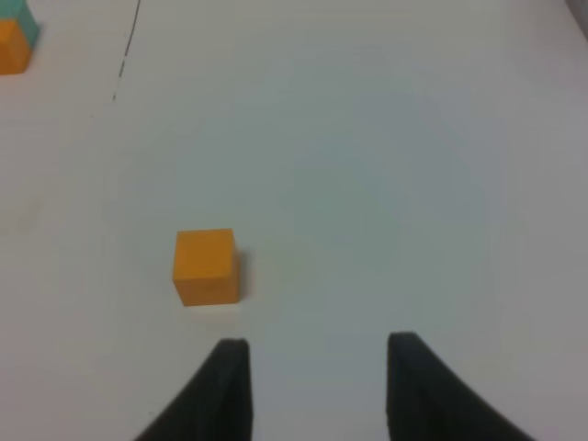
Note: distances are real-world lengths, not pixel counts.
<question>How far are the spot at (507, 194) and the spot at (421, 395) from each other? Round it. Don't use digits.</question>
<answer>thirty-nine centimetres</answer>
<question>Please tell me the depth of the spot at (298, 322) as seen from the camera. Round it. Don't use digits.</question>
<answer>thirty-nine centimetres</answer>
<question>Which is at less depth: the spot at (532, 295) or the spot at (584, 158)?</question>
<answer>the spot at (532, 295)</answer>
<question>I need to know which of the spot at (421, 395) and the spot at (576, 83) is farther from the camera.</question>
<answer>the spot at (576, 83)</answer>
